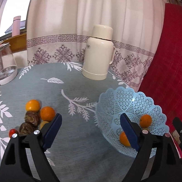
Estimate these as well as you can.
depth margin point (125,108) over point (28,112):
9.4 cm.
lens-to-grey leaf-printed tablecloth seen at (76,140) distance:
16.4 cm.
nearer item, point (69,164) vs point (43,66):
Point (69,164).
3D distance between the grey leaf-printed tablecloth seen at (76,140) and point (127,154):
10.9 cm.
